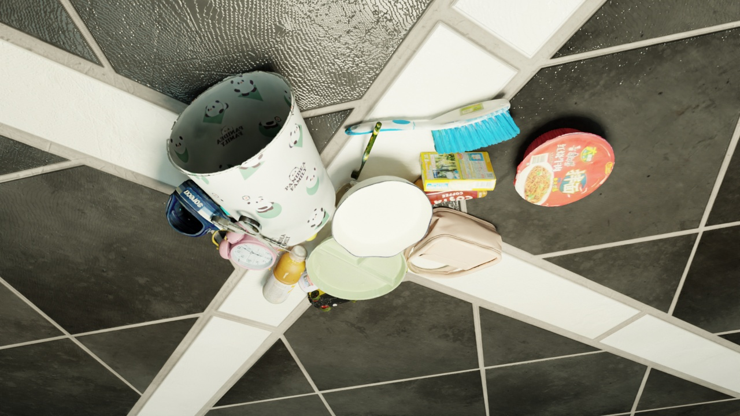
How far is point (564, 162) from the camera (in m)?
1.038
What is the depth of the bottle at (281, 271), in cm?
128.6
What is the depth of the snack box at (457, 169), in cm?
105.6
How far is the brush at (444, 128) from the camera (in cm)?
100.6
